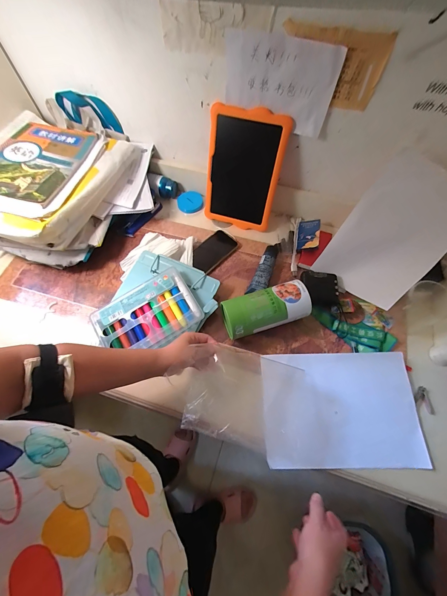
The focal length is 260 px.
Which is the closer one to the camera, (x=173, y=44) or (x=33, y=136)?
(x=173, y=44)

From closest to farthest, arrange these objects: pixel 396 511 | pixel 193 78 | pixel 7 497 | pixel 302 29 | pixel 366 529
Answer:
pixel 7 497 < pixel 302 29 < pixel 193 78 < pixel 366 529 < pixel 396 511

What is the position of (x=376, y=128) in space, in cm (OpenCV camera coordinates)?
(30.3, -33.6, 51.5)

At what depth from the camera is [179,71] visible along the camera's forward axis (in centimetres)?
51.8

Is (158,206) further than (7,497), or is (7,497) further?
(158,206)

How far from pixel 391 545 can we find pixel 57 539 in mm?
1373

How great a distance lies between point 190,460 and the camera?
1.10 meters

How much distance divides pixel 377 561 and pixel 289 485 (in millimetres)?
328

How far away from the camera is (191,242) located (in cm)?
66.9

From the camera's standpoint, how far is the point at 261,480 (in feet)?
3.48

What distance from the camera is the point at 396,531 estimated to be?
998 millimetres

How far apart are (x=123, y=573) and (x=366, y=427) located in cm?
47.2

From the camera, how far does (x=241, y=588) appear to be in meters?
0.87

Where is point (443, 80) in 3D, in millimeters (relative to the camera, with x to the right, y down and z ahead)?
(363, -358, 428)

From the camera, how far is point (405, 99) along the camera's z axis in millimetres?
462

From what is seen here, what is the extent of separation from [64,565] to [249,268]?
0.58 metres

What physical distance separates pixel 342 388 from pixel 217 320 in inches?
12.02

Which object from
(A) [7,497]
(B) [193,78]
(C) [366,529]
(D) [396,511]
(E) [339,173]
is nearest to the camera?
(A) [7,497]

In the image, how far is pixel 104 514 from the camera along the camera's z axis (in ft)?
0.67

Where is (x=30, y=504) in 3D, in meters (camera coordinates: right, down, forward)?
(-0.134, 0.143, 0.180)

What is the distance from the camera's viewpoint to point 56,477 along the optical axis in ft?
0.65

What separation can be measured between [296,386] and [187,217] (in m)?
0.53
